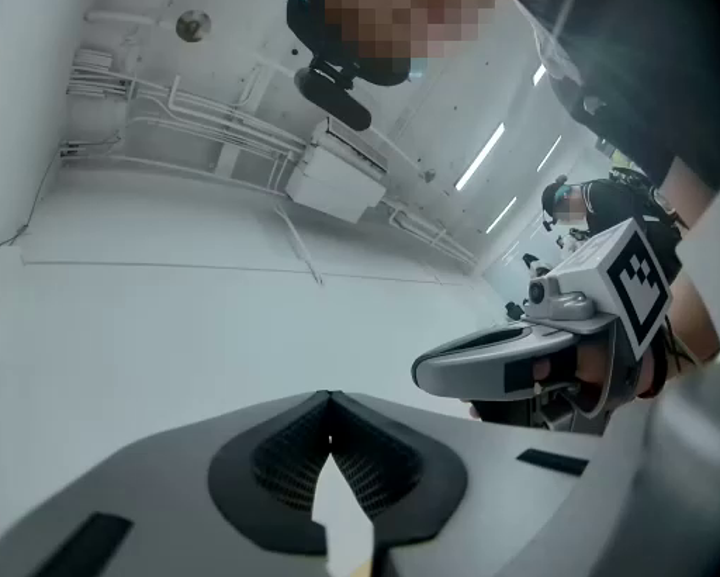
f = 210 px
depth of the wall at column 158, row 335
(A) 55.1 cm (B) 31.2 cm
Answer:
A
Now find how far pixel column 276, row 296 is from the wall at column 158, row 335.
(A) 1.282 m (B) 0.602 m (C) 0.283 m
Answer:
B
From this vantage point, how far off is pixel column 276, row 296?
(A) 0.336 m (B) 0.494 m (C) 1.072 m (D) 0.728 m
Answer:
C
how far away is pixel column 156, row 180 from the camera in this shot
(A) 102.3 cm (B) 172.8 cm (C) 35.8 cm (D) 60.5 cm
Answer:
A
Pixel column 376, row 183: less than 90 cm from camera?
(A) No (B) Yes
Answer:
A
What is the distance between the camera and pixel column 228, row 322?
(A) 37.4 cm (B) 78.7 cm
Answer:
B
